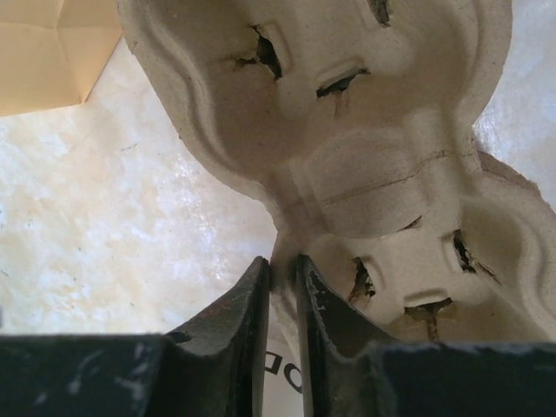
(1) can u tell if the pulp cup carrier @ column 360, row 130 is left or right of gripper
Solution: right
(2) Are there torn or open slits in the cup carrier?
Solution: Yes, the cup carrier has several open slits in it.
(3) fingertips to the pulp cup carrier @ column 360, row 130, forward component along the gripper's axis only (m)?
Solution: ~0.027 m
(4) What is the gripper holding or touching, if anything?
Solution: The gripper's fingers are at the edge of a moulded pulp cup carrier and appear to be gripping it.
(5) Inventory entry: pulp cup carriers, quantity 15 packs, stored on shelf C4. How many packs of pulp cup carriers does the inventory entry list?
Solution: The entry lists 15 packs of pulp cup carriers.
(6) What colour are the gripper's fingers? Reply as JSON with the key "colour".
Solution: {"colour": "black"}
